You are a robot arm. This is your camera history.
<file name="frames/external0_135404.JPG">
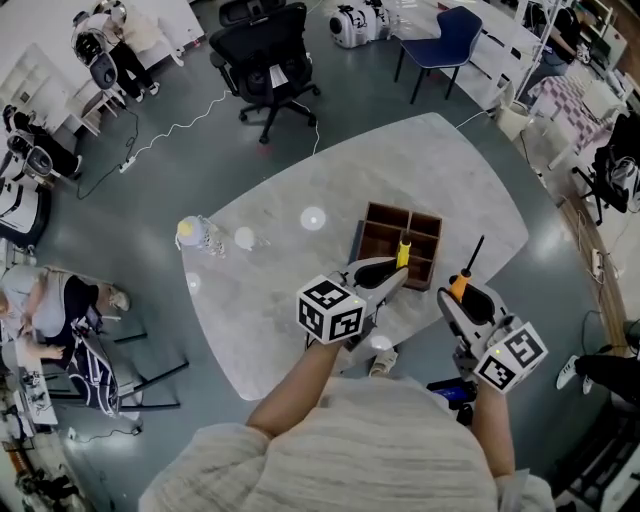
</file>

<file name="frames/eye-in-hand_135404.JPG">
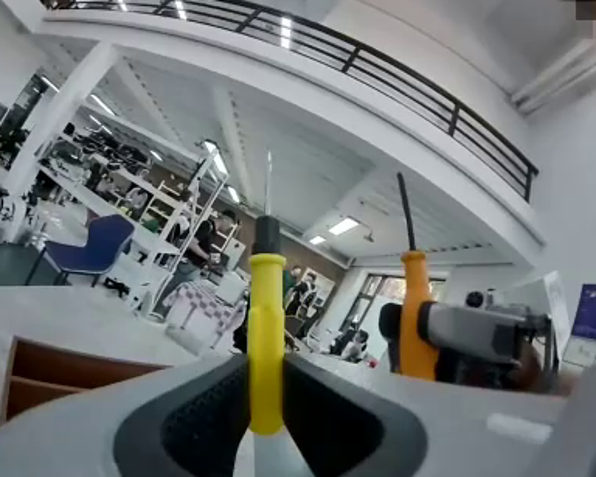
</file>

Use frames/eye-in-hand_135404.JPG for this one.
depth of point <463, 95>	8 feet.
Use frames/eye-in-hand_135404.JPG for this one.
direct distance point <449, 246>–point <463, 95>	7 feet.
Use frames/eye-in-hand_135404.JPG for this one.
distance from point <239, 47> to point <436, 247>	13 feet.
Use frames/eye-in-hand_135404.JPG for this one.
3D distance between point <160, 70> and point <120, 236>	9 feet.
